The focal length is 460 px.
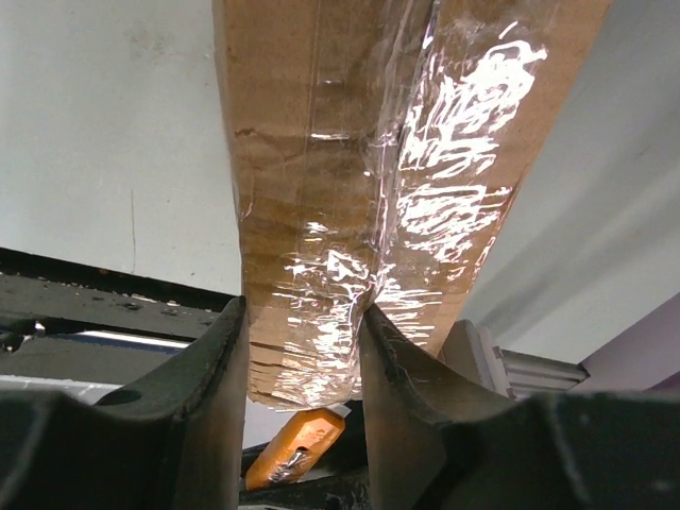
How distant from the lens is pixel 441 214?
11.9cm

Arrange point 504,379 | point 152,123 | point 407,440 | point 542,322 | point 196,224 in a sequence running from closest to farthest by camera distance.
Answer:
point 407,440 < point 504,379 < point 152,123 < point 196,224 < point 542,322

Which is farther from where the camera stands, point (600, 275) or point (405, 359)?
point (600, 275)

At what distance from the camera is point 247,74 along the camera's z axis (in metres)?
0.094

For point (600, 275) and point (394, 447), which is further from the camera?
point (600, 275)

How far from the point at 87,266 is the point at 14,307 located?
0.063 m

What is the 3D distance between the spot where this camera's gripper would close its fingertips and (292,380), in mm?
33

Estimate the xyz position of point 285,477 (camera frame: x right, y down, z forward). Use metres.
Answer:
(-0.029, 0.118, 0.239)

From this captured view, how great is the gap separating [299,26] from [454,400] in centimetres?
7.4

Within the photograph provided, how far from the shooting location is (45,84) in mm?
226

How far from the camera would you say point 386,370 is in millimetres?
92

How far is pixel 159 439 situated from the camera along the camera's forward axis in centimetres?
5.2

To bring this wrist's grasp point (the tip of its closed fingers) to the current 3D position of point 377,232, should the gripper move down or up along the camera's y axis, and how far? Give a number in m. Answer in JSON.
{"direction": "up", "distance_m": 0.024}

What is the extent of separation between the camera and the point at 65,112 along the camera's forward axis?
239 mm

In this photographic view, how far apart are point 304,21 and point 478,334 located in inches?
5.97

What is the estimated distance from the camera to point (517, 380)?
684mm

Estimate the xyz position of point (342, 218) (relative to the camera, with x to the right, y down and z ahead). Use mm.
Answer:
(0, -9, 117)

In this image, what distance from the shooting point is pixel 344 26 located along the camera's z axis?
8.8 cm

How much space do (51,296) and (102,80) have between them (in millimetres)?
173

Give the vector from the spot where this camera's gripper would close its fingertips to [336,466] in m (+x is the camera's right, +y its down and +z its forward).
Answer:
(0.008, 0.095, 0.094)

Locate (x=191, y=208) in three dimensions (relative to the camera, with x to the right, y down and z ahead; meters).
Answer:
(-0.102, -0.032, 0.307)

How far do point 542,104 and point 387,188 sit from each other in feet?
0.124

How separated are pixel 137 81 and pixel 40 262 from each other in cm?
15.3

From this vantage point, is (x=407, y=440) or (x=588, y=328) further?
(x=588, y=328)

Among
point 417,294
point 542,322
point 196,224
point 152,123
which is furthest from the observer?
point 542,322

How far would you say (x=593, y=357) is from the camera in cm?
74.8

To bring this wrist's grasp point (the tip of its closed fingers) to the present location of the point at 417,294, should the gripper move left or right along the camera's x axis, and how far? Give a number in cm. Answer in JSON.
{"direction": "right", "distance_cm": 3.3}
